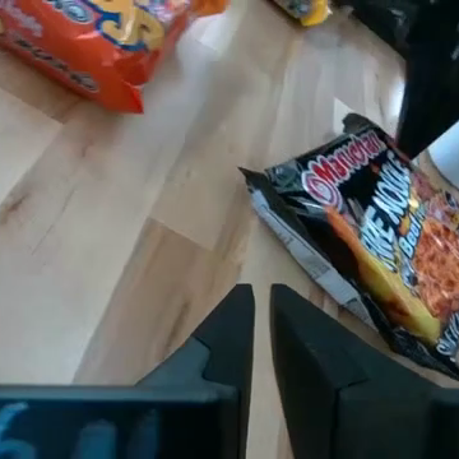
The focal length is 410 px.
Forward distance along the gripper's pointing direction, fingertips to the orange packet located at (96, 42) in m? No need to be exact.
0.06
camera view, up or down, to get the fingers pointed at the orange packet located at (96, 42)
up
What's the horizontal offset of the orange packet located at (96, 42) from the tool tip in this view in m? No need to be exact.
left by 0.06
